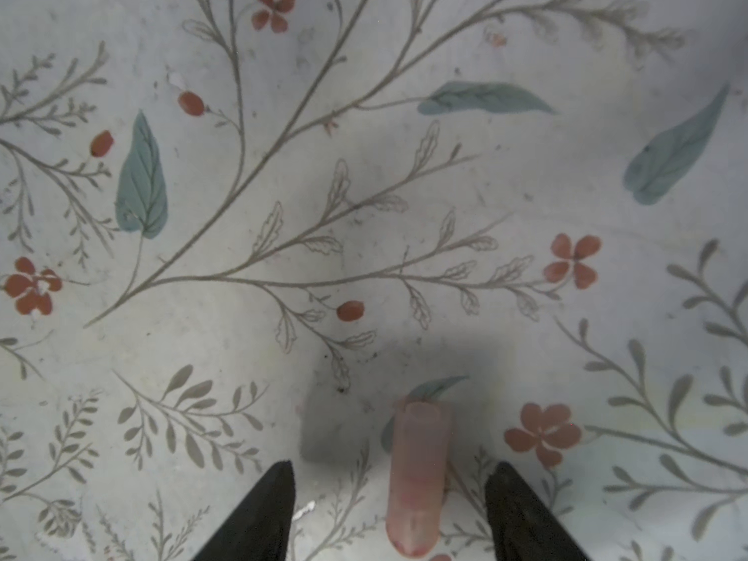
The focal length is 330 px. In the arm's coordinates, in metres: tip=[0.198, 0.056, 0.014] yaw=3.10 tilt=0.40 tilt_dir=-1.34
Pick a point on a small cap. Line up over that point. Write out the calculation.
Small cap: at (418, 480)
Where the gripper would land: (391, 468)
Error right in the image ≈ 0.007 m
Error up in the image ≈ -0.003 m
Image right, in the arm's axes = (cos(yaw), sin(yaw)) = (cos(3.10), sin(3.10)) = (-0.999, 0.042)
Image up, in the arm's axes = (-sin(yaw), cos(yaw)) = (-0.042, -0.999)
Move = error right × image right + error up × image up = 0.007 × (-0.999, 0.042) + (-0.003) × (-0.042, -0.999) = (-0.007, 0.003) m
New position = tip + move = (0.198, 0.056) + (-0.007, 0.003) = (0.191, 0.059) m
Distance to move = √((-0.007)² + 0.003²) = 0.008 m
Lined up before the move (within 0.02 m)? 0.008 < 0.02, so yes
